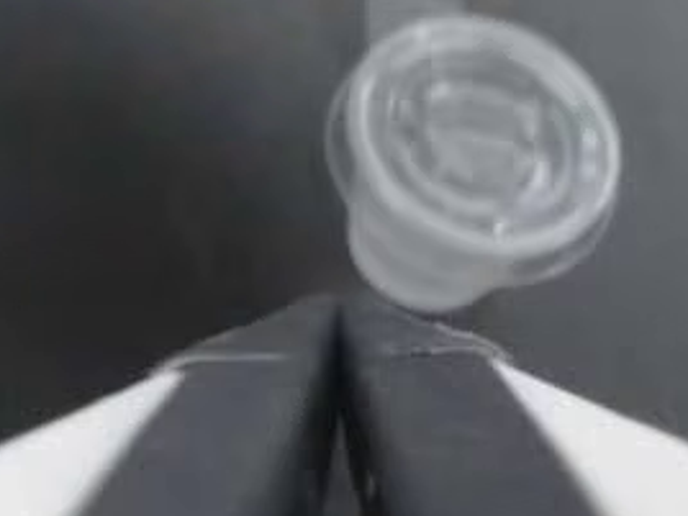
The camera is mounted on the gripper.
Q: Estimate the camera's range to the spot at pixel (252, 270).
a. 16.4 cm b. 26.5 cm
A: b
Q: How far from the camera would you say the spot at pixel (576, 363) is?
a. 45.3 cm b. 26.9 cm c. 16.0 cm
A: b
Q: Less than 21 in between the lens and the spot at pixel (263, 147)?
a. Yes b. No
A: a
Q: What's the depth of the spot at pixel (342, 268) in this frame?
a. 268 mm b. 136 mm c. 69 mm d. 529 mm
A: a
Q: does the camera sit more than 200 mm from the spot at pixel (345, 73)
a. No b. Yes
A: b
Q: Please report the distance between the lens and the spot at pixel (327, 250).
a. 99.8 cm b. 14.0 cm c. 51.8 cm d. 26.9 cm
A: d
